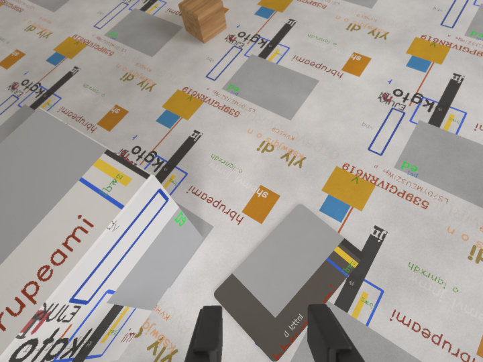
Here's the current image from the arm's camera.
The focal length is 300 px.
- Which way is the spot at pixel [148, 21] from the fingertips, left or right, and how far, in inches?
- Close to 4.1 in to the left.
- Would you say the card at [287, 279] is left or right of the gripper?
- Right, judging by the image.
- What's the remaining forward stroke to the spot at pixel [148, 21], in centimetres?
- Estimated 23.3 cm.
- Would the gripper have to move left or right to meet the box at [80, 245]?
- I'm going with left.
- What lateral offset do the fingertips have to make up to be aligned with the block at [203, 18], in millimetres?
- Probably 41 mm to the left.
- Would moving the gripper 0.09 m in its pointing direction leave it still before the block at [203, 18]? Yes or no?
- Yes.
